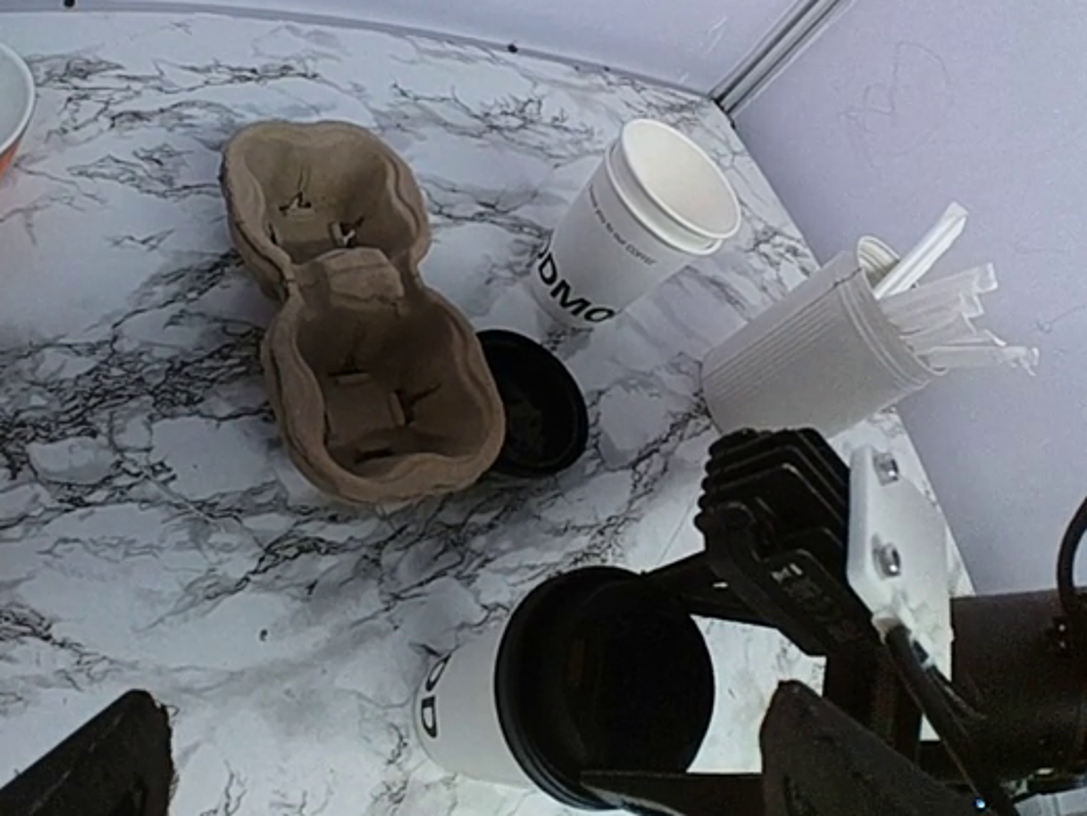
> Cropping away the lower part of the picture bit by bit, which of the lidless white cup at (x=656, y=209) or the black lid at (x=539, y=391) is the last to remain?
The lidless white cup.
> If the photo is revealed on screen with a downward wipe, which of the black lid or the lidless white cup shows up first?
The lidless white cup.
